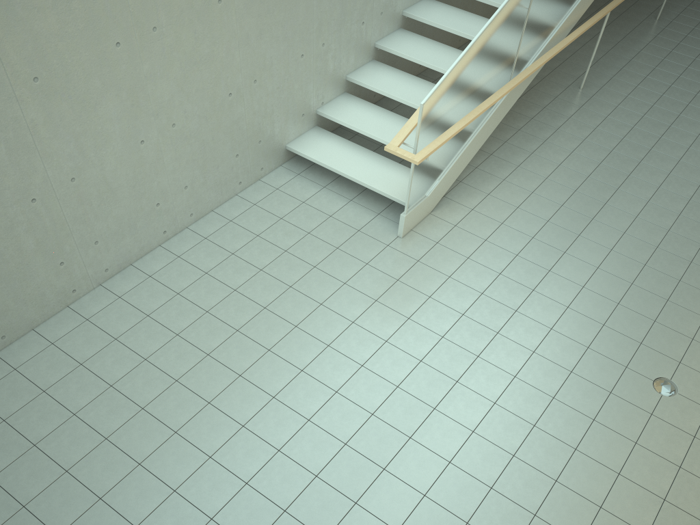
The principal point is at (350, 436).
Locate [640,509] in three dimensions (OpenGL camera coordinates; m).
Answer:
(1.92, -0.48, -3.83)

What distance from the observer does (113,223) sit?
4513 mm

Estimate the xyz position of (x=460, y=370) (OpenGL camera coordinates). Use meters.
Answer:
(0.84, 0.50, -4.42)

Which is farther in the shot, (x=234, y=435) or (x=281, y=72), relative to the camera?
(x=281, y=72)

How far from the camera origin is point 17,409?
400cm

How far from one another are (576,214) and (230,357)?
3672 millimetres

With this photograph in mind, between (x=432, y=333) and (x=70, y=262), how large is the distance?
111 inches

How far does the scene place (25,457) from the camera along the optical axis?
380 cm

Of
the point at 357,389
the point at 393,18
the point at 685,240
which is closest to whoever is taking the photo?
the point at 357,389

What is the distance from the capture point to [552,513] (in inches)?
149

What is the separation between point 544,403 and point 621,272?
1.79 metres

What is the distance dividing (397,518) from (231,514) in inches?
41.3

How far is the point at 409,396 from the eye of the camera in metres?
4.25

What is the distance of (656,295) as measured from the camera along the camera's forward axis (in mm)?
5013

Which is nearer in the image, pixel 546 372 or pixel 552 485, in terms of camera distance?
pixel 552 485

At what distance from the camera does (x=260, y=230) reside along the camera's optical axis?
17.1 feet

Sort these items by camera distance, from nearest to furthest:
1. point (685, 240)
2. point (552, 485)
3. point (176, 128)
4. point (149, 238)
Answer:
point (552, 485)
point (176, 128)
point (149, 238)
point (685, 240)

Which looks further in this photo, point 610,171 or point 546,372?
point 610,171

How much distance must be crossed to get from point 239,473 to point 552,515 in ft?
6.76

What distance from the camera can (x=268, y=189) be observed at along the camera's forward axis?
5570mm

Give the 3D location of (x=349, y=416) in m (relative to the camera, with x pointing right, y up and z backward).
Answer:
(0.00, 0.14, -4.12)

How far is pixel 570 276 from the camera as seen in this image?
16.7ft

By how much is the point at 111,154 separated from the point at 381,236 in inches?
89.8
